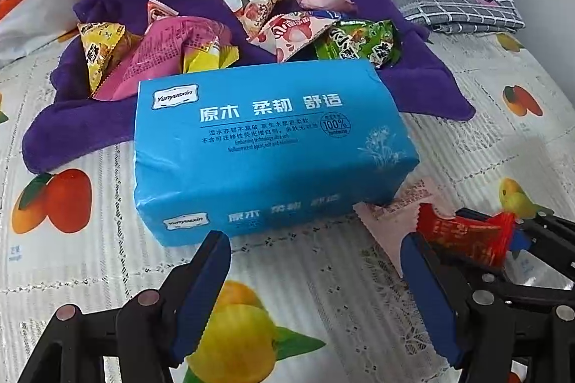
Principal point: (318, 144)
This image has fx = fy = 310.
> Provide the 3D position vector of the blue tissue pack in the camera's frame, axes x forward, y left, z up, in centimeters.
(14.6, 3.3, 0.4)
